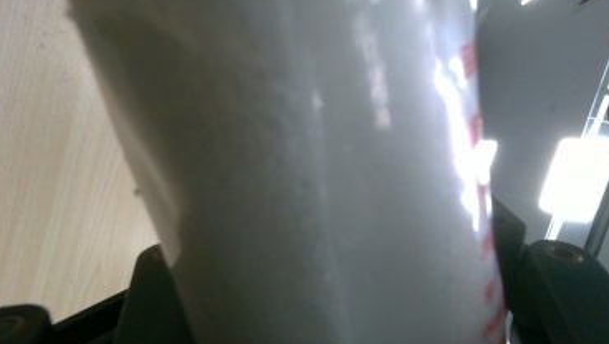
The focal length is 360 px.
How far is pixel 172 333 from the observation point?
63 millimetres

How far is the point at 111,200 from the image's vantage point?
172 mm

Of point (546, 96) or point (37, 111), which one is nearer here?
point (37, 111)

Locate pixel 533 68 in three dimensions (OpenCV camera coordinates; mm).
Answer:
(1072, -484, 1647)

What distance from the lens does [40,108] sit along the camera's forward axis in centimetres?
13.4

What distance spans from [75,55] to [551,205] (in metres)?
1.873

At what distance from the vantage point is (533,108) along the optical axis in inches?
64.24

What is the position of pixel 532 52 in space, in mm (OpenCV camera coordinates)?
(1069, -564, 1653)

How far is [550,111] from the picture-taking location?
1.616m

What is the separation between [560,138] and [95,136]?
75.02 inches

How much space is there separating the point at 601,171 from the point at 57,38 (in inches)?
75.69

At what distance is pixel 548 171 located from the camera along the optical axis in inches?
62.47

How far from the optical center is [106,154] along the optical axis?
0.162 metres

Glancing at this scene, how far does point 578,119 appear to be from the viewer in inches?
62.50

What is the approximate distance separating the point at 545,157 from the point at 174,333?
6.209 feet

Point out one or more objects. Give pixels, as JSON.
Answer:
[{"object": "bag", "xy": [306, 172]}]

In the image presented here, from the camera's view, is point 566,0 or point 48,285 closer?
point 48,285

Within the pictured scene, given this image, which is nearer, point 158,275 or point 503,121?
point 158,275
